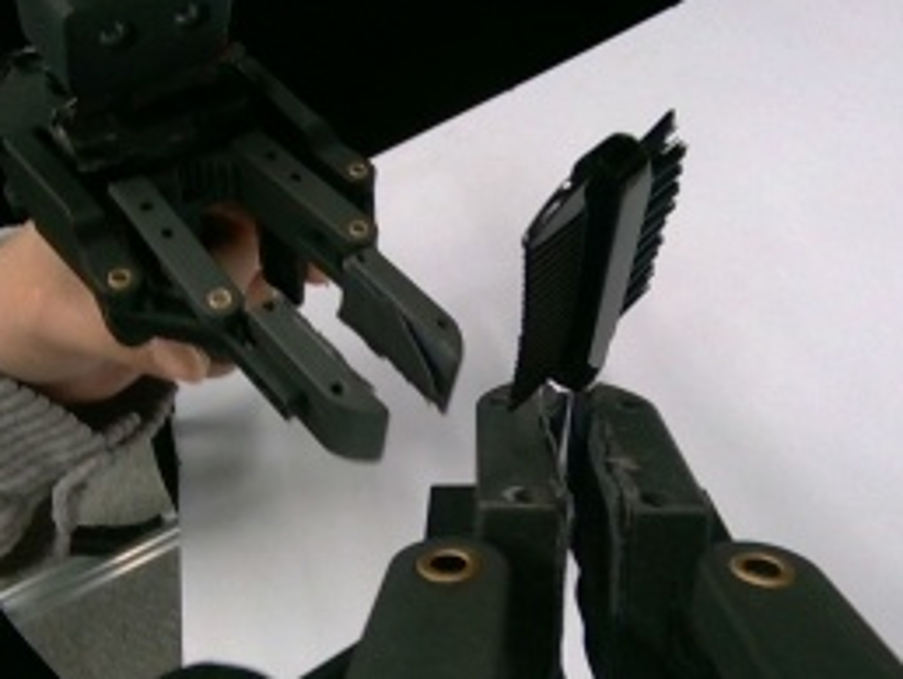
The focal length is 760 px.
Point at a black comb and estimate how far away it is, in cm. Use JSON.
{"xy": [600, 260], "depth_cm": 8.4}
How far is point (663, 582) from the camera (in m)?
0.075
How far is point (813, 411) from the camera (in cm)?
25.2
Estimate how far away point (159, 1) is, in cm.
18.9
